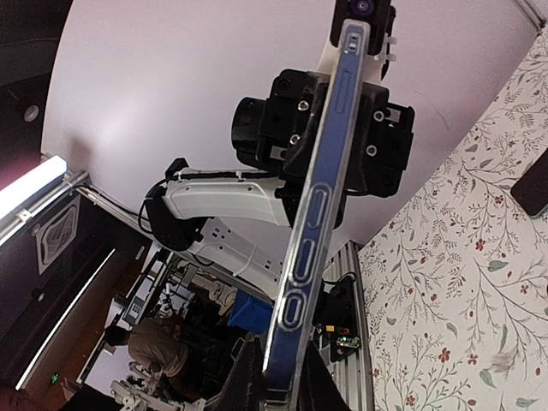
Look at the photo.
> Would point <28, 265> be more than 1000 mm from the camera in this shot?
Yes
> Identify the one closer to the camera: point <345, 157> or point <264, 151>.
Point <345, 157>
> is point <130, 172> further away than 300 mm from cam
Yes
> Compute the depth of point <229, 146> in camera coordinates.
643 mm
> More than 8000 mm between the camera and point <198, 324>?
No
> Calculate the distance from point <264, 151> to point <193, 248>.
298 mm
